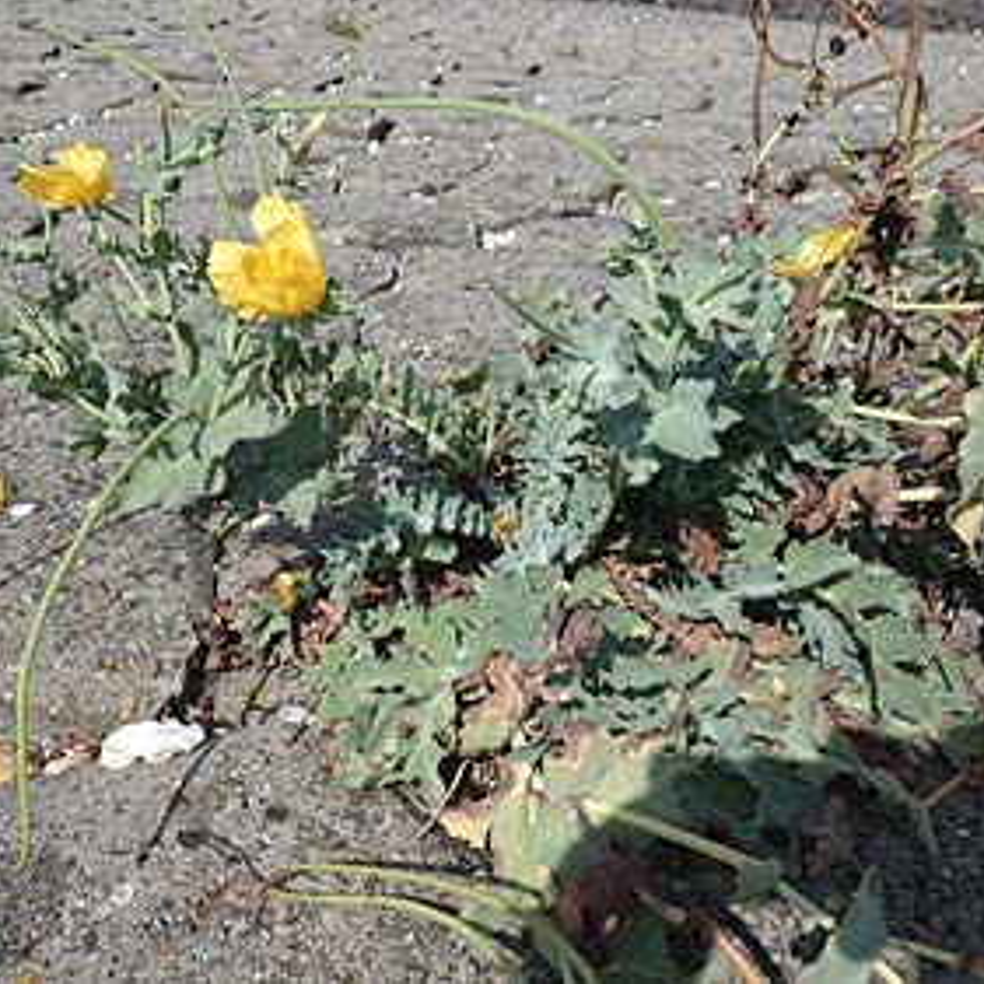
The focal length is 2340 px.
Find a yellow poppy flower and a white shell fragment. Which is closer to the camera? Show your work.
Yellow poppy flower: at (271, 267), depth ≈ 122.6 cm
White shell fragment: at (148, 744), depth ≈ 146.3 cm
Compare the depths: 122.6 < 146.3
Closer: yellow poppy flower
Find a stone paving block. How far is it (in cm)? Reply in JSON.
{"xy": [5, 579], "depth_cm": 161.5}
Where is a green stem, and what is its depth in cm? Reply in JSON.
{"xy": [50, 600], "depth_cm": 123.0}
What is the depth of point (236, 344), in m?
1.350
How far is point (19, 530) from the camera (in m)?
1.693
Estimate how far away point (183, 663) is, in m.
1.528
